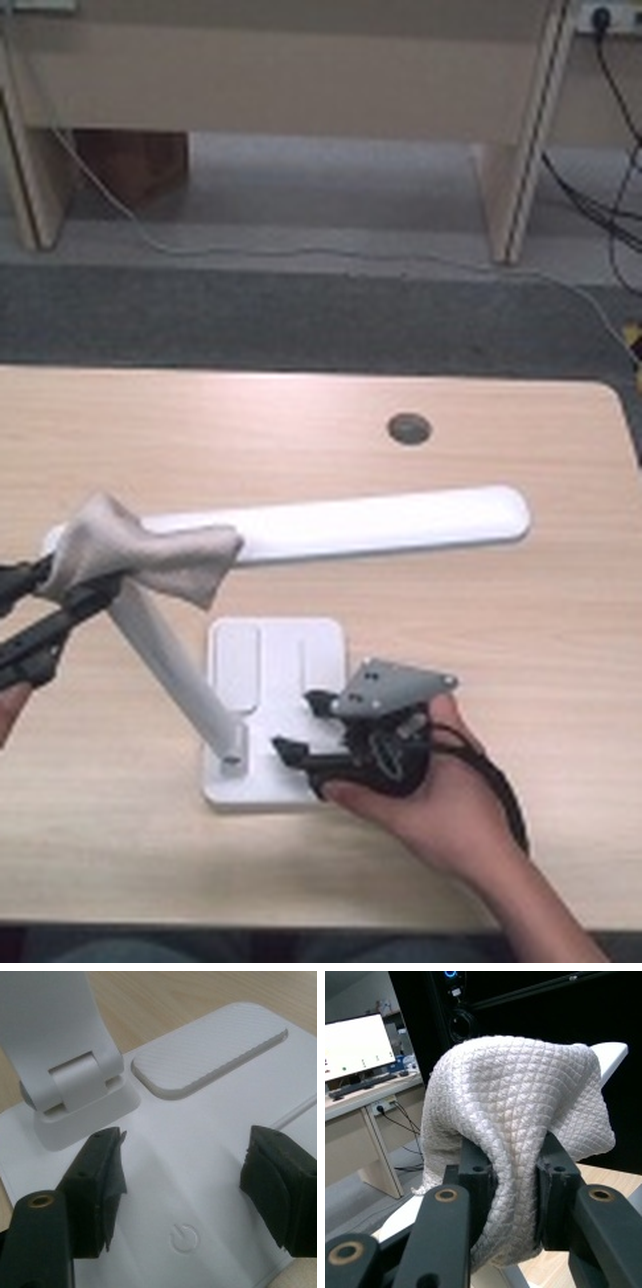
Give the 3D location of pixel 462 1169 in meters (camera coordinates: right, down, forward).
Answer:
(-0.006, 0.011, 0.080)

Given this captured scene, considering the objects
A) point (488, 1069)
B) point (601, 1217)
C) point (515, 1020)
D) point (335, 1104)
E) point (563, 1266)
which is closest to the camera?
point (601, 1217)

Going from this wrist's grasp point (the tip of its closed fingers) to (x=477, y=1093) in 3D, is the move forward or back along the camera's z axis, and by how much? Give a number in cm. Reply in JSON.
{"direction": "back", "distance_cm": 2.2}

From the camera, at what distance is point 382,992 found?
5.869 meters

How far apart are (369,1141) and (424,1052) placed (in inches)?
25.67

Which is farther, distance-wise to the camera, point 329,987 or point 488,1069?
point 329,987

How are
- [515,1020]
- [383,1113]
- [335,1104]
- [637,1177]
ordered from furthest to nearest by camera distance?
[383,1113]
[335,1104]
[515,1020]
[637,1177]

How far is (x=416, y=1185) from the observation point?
2024 millimetres

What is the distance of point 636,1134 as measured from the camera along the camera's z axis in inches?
48.58

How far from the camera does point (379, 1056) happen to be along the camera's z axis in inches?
79.00

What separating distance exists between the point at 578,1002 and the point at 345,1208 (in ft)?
6.254

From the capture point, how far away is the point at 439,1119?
0.341 ft

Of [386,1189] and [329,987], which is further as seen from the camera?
[329,987]

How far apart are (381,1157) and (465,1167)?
185.5cm

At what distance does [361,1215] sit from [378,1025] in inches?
50.57

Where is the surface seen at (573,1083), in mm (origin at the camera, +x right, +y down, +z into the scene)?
(35, -18, 112)

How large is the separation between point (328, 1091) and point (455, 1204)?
7.423 feet

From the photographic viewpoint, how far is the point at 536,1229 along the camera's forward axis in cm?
9.1

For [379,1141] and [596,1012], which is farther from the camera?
[379,1141]

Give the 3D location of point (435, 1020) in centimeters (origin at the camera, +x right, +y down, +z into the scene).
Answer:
(-26.3, -59.3, 155.2)

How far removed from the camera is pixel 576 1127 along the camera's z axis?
124 mm

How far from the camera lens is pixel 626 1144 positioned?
1282mm

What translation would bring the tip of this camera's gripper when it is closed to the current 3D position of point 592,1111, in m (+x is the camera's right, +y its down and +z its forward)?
(0.038, -0.015, 0.015)

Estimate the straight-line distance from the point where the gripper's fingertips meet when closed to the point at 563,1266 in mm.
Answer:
382

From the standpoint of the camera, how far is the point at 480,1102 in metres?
0.090

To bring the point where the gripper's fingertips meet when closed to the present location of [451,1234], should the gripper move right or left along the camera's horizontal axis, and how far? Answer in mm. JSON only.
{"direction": "left", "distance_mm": 17}

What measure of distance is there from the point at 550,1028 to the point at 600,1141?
125.0 cm
